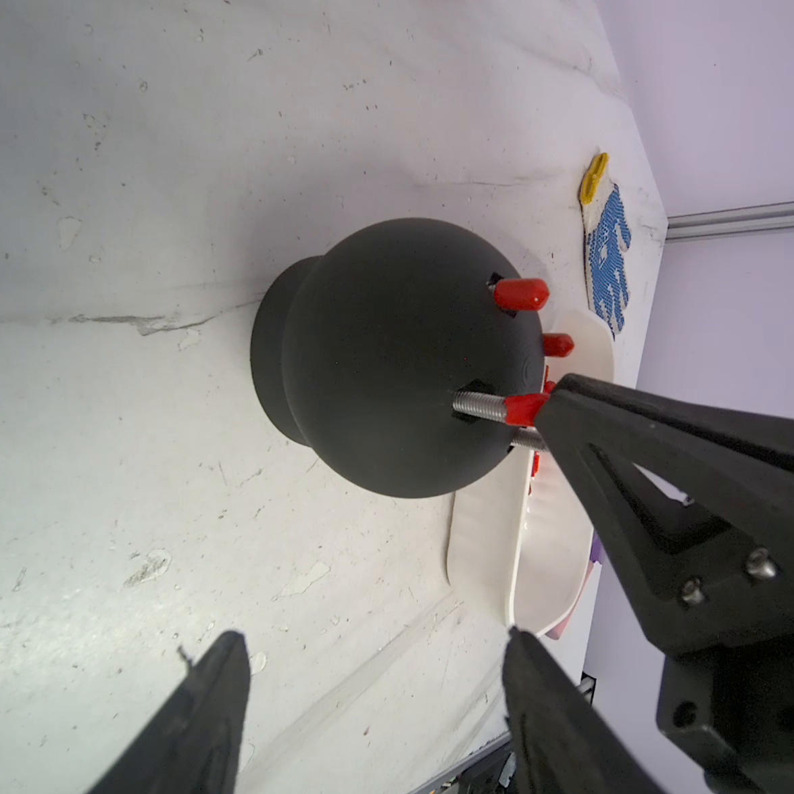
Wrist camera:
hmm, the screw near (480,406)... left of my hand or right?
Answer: right
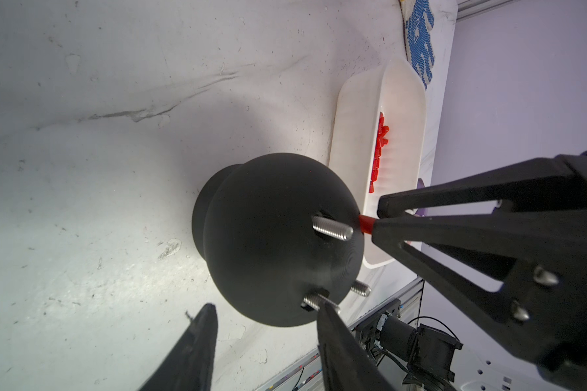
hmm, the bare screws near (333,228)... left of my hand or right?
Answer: right
